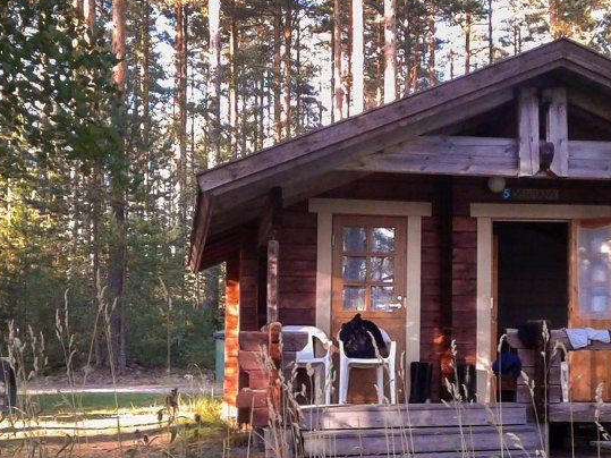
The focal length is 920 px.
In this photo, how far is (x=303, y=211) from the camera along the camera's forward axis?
32.0 ft

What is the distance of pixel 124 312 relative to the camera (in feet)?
72.2

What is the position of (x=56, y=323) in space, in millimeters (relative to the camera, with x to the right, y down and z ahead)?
(-686, 264, 2556)

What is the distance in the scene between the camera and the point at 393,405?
278 inches

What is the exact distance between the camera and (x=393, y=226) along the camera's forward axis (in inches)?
393

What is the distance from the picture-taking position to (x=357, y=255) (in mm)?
9900

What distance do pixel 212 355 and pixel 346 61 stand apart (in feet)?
49.7

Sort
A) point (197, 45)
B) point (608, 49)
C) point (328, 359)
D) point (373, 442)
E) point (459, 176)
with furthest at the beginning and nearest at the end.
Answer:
point (197, 45), point (608, 49), point (459, 176), point (328, 359), point (373, 442)

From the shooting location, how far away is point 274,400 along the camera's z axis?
7.02 metres

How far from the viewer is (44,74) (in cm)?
627

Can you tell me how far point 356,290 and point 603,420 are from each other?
3.00m

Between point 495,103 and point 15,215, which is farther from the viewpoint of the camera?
point 15,215

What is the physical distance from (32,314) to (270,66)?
2085cm

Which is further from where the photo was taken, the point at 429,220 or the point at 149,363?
the point at 149,363

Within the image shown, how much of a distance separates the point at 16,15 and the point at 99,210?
16.1 meters

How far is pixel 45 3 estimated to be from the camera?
6405 millimetres

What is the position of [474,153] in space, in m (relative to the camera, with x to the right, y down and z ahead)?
(1.57, -0.69, 8.52)

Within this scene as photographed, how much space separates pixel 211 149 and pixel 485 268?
22.0m

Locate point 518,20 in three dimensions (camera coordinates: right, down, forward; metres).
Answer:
(6.25, -6.05, 27.11)

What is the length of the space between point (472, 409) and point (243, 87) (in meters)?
24.4

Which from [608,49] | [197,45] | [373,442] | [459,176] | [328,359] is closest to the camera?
[373,442]

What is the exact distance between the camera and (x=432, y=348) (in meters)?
9.95
